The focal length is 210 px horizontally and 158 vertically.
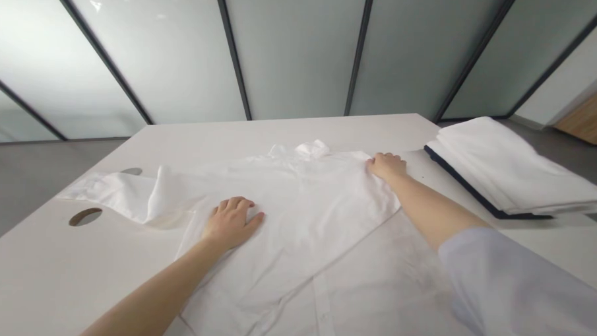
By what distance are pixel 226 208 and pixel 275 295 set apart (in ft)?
0.689

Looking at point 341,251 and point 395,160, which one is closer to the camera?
point 341,251

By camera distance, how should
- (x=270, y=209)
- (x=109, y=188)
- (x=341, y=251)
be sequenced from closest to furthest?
1. (x=341, y=251)
2. (x=270, y=209)
3. (x=109, y=188)

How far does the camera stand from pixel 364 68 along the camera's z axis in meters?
1.713

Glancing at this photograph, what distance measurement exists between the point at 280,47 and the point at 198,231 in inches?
78.02

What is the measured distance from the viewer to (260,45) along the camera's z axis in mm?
1570

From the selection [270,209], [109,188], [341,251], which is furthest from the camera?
[109,188]

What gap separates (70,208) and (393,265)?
73.2 cm

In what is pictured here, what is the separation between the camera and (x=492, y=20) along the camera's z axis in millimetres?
1454

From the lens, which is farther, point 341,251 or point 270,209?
point 270,209

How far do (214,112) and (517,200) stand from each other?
2.070m

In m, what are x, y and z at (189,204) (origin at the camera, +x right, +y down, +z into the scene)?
(-0.252, 0.111, 0.473)

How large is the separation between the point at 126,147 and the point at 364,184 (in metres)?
0.820

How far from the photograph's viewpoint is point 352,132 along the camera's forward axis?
2.572ft

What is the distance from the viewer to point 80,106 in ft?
5.844

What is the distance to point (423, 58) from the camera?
1.652 m

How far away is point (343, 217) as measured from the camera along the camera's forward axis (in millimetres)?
442

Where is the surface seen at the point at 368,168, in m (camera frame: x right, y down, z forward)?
(0.193, 0.001, 0.576)

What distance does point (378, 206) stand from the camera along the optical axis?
47.1 cm

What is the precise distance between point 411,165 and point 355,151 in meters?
0.167

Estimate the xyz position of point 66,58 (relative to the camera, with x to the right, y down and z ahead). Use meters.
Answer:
(-1.786, -1.118, 1.436)

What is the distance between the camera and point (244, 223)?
415 millimetres
